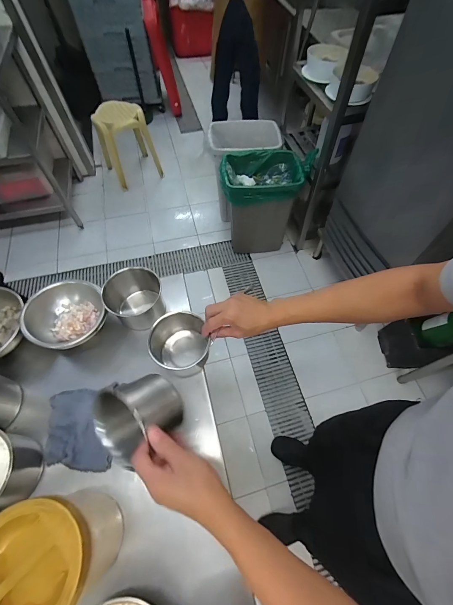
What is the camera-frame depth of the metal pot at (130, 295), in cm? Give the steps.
Opposite edges: (102, 299), (162, 299)
Physical size across the line of sight ≈ 13.7 cm
Size in the image = 162 - 102 = 60 px
Focal length ≈ 270 px
Distance = focal length · physical size / size in the image = 270 · 13.7 / 60 = 61.6 cm
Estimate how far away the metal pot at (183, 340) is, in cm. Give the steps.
Opposite edges: (179, 311), (179, 376)
Physical size across the line of sight ≈ 13.5 cm
Size in the image = 376 - 311 = 65 px
Distance = focal length · physical size / size in the image = 270 · 13.5 / 65 = 56.1 cm
